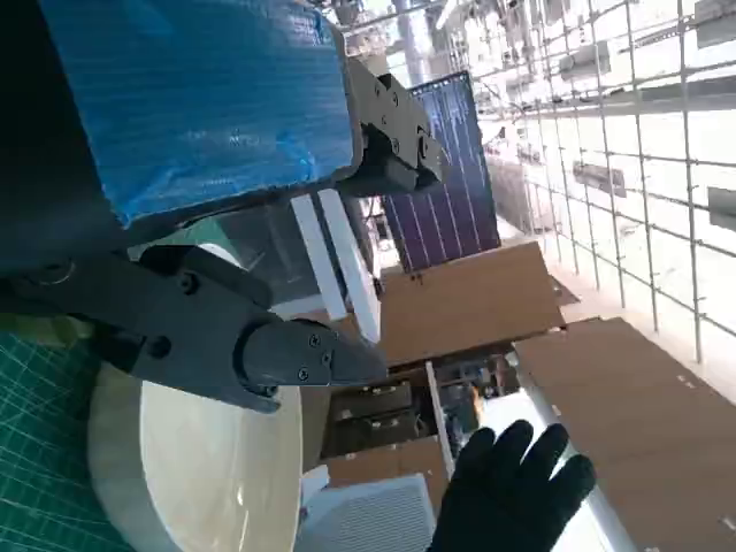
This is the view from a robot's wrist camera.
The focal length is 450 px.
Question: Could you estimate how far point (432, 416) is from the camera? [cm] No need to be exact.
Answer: 294 cm

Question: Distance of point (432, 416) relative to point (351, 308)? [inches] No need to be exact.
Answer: 69 in

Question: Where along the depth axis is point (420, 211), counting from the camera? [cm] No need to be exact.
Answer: 152 cm

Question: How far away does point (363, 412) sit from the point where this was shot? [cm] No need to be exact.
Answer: 309 cm

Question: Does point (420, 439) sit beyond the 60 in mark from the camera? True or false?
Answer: True

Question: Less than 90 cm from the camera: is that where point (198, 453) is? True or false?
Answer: True

